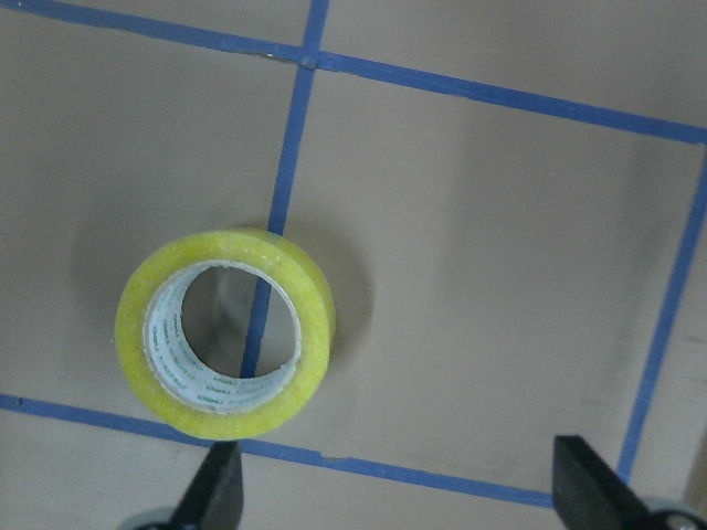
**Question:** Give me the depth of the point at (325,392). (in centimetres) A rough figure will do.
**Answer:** roughly 31 cm

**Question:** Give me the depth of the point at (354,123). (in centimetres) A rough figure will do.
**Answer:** roughly 29 cm

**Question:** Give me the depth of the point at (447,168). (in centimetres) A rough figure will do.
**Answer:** roughly 30 cm

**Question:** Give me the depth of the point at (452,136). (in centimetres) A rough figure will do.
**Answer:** roughly 29 cm

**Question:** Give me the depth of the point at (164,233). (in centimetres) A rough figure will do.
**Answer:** roughly 30 cm

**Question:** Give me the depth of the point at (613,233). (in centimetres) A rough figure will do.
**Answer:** roughly 30 cm

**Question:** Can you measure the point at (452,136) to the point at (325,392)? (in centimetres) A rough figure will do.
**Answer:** roughly 17 cm

